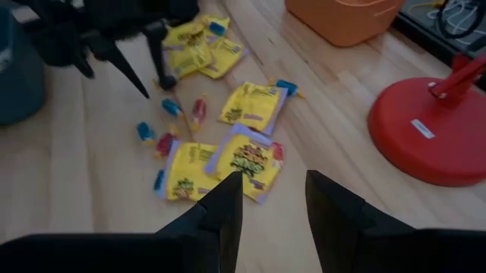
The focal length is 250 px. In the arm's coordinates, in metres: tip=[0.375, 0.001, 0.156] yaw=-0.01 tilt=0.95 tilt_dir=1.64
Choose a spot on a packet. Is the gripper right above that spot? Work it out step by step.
Packet: pixel (248, 154)
Where the gripper would land: (274, 248)
Offset right in the image: about -0.023 m
Offset up in the image: about 0.102 m
Image right, in the arm's axes = (cos(yaw), sin(yaw)) = (cos(-0.01), sin(-0.01)) = (1.000, -0.010)
Image up, in the arm's axes = (-sin(yaw), cos(yaw)) = (0.010, 1.000)
Move = offset right * image right + offset up * image up = -0.023 * (1.000, -0.010) + 0.102 * (0.010, 1.000) = (-0.022, 0.102) m
New position = tip + move = (0.375, 0.001) + (-0.022, 0.102) = (0.353, 0.103) m
Length of the move = sqrt((-0.022)^2 + 0.102^2) = 0.104 m
Lined up (within 0.02 m)? 0.104 >= 0.02, so no
